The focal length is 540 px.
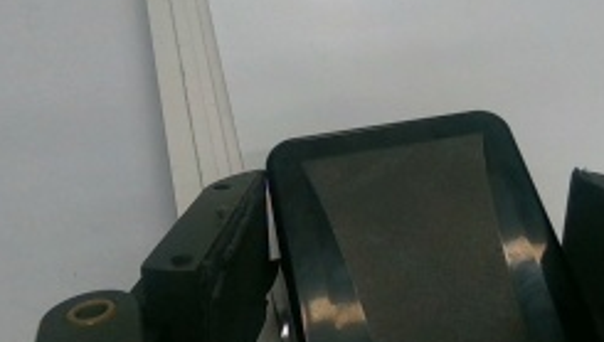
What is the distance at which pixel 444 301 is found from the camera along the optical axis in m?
0.080

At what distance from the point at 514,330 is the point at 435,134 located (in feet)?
0.119

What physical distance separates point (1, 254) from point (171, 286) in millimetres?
91

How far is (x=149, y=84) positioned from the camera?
16.4 centimetres

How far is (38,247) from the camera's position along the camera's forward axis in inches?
5.49

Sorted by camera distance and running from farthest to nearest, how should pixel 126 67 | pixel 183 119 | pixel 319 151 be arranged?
pixel 126 67, pixel 183 119, pixel 319 151

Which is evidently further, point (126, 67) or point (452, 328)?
point (126, 67)

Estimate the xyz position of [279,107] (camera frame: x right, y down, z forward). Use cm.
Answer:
(-0.6, -1.8, 15.4)

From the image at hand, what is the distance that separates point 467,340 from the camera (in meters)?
0.077

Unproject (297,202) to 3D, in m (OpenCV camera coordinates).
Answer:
(-0.001, 0.005, 0.090)

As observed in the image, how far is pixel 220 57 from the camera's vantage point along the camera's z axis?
0.162m

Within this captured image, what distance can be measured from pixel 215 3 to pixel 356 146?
98 mm

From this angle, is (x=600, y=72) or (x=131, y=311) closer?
(x=131, y=311)

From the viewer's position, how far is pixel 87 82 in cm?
16.5

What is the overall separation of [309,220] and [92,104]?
99mm

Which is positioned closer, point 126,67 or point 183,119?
point 183,119

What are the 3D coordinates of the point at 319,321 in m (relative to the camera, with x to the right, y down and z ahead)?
(0.003, 0.023, 0.080)

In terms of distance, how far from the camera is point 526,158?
0.466 ft

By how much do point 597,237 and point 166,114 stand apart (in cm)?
10.9

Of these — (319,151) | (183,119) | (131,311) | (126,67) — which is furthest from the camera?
(126,67)

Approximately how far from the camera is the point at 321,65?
0.529 ft

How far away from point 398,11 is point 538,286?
114 millimetres

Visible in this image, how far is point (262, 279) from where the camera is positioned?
3.57 inches
